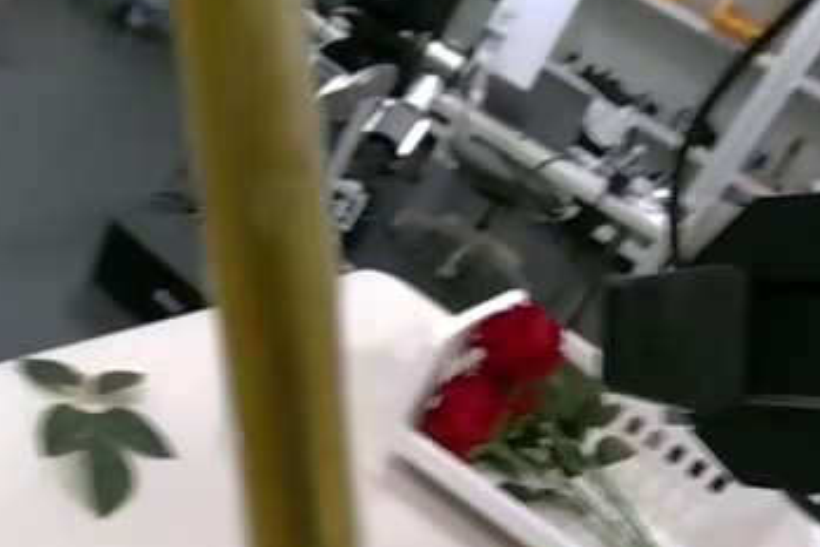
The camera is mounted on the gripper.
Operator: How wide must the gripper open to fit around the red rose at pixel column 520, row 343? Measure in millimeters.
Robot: About 73 millimeters across.
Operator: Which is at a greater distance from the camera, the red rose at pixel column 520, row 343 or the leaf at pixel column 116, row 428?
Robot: The red rose is deeper.
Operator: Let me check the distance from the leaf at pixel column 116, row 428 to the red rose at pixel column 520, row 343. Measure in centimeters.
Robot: Just about 36.9 centimeters.
